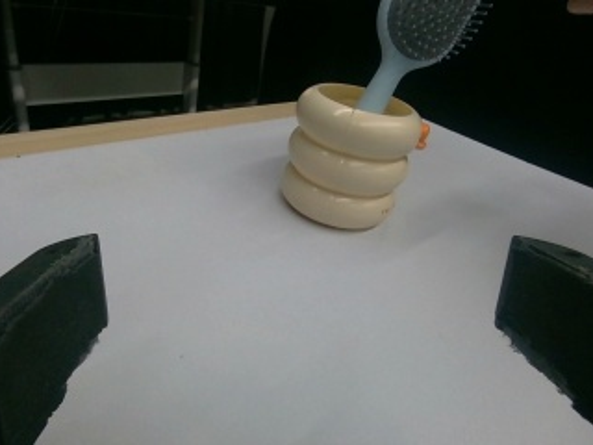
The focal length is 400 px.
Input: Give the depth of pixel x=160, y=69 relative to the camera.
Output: About 177.1 cm
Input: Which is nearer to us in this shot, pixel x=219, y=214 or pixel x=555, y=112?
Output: Pixel x=219, y=214
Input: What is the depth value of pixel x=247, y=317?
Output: About 24.3 cm
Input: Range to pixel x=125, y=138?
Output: About 45.3 cm
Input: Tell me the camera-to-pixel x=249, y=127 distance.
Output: About 49.9 cm
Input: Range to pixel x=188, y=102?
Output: About 192.4 cm
